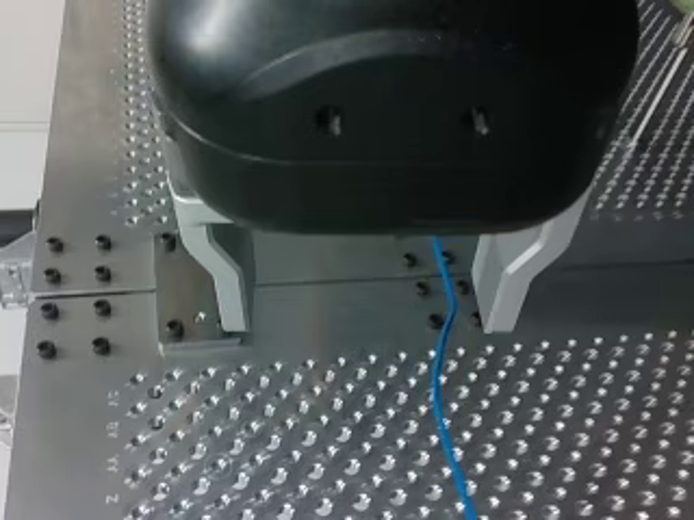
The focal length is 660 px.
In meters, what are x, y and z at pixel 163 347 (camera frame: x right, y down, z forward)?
(-0.109, 0.052, 0.385)

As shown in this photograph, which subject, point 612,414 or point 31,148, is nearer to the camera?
point 612,414

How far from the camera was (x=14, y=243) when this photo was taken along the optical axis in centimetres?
45.5

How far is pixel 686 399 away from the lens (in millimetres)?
427

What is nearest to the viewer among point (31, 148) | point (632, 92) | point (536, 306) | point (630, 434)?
point (630, 434)

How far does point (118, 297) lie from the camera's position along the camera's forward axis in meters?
0.41

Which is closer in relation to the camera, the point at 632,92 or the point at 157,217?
the point at 157,217

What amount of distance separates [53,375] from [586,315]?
350mm

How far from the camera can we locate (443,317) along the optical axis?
1.456 ft

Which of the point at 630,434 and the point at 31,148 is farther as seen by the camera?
the point at 31,148

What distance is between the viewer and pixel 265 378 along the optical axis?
1.266ft

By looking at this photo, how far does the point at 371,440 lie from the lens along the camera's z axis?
1.200 ft

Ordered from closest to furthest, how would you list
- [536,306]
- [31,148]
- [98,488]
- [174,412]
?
[98,488] < [174,412] < [536,306] < [31,148]

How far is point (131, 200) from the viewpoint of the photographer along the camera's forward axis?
0.48 m

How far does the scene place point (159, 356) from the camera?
1.259ft

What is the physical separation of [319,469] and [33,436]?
0.492ft

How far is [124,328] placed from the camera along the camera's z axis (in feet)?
1.29

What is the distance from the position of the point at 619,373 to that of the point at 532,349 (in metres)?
0.06

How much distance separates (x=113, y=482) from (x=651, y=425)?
0.31 m

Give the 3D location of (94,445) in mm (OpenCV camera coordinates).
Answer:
(-132, 97, 336)

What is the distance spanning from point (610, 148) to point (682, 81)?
0.693 feet

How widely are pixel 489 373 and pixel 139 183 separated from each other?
0.29 metres

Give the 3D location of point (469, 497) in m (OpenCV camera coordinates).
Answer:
(0.064, 0.124, 0.343)
